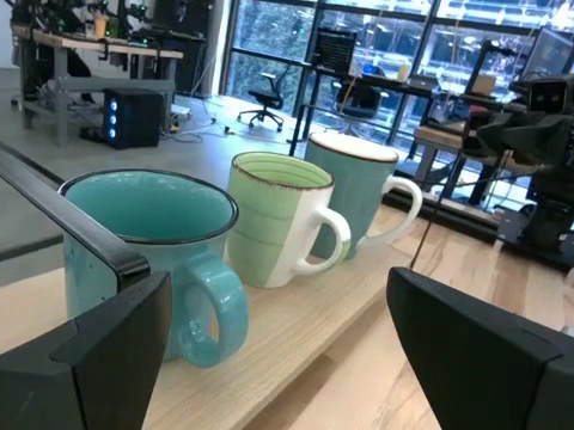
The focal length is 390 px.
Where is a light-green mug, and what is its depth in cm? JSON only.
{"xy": [280, 186], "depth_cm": 29.7}
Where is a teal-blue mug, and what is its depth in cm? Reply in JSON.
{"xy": [171, 214], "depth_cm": 28.8}
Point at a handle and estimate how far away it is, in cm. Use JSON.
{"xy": [325, 215], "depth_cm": 31.1}
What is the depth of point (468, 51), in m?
3.627
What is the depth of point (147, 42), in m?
3.384
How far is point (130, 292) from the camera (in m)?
0.090
